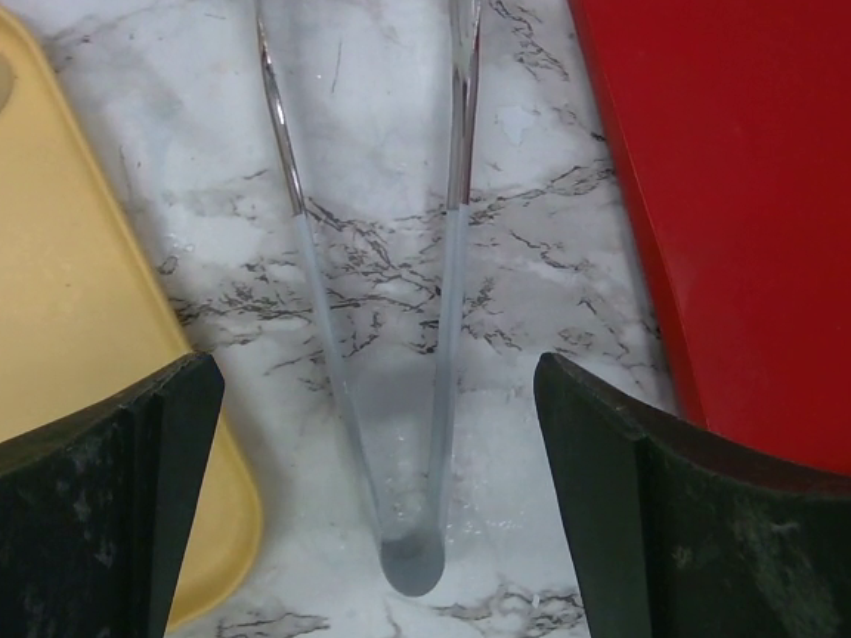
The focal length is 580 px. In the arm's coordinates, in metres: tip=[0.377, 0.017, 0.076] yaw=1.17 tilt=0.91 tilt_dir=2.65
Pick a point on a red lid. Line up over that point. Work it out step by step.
Red lid: pixel (721, 39)
Where the gripper would land: (360, 353)
Gap right in the image ≈ 0.140 m
Gap up in the image ≈ 0.119 m
Image right, in the arm's axes = (cos(yaw), sin(yaw)) = (cos(1.17), sin(1.17)) = (0.390, 0.921)
Image up, in the arm's axes = (-sin(yaw), cos(yaw)) = (-0.921, 0.390)
Move = gap right × image right + gap up × image up = 0.140 × (0.390, 0.921) + 0.119 × (-0.921, 0.390) = (-0.055, 0.175) m
Target = tip + move = (0.377, 0.017) + (-0.055, 0.175) = (0.322, 0.192) m
Length of the move = √((-0.055)² + 0.175²) = 0.183 m
Lined up before moving (within 0.02 m)? 0.183 ≥ 0.02, so no
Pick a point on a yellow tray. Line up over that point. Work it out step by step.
Yellow tray: pixel (45, 312)
Where the gripper would land: (360, 353)
Gap right in the image ≈ -0.107 m
Gap up in the image ≈ 0.017 m
Image right, in the arm's axes = (cos(yaw), sin(yaw)) = (cos(1.17), sin(1.17)) = (0.390, 0.921)
Image up, in the arm's axes = (-sin(yaw), cos(yaw)) = (-0.921, 0.390)
Move = gap right × image right + gap up × image up = -0.107 × (0.390, 0.921) + 0.017 × (-0.921, 0.390) = (-0.057, -0.092) m
Target = tip + move = (0.377, 0.017) + (-0.057, -0.092) = (0.320, -0.075) m
Length of the move = √((-0.057)² + (-0.092)²) = 0.108 m
Lined up before moving (within 0.02 m)? 0.108 ≥ 0.02, so no
